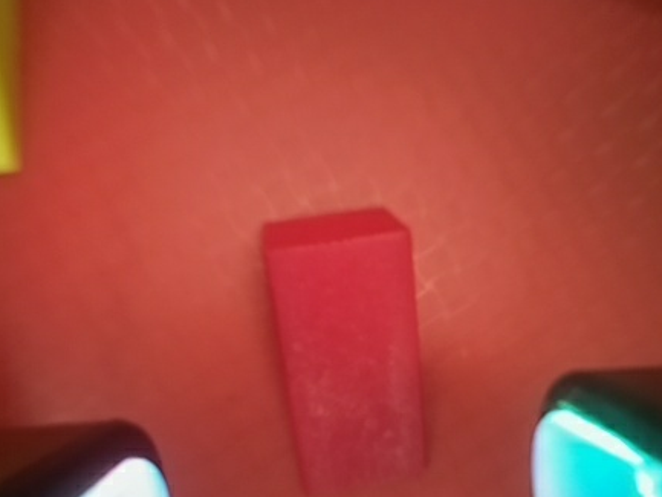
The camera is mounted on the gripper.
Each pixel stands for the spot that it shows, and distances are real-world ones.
Tell me the distance between the spot at (227, 334) and the spot at (561, 12). Round it.

5 inches

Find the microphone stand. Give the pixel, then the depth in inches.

I don't see any microphone stand in this image.

Find the small red wedge and give the pixel.

(344, 349)

Checking: how far is the spot at (286, 86) from my camera right now? Round it.

5 inches

